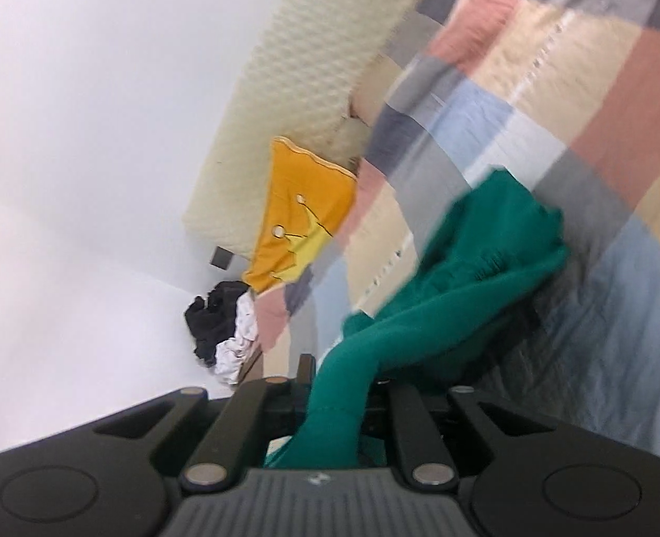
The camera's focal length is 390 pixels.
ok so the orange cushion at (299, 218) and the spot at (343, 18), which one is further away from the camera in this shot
The orange cushion at (299, 218).

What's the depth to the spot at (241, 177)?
Approximately 1.42 meters.

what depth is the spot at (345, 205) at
Approximately 1.19 meters.

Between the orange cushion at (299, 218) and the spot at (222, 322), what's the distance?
Approximately 0.73 meters.

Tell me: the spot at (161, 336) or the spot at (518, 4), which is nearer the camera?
The spot at (518, 4).

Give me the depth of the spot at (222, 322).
Approximately 1.74 meters.

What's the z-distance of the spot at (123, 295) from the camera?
Approximately 1.72 meters.

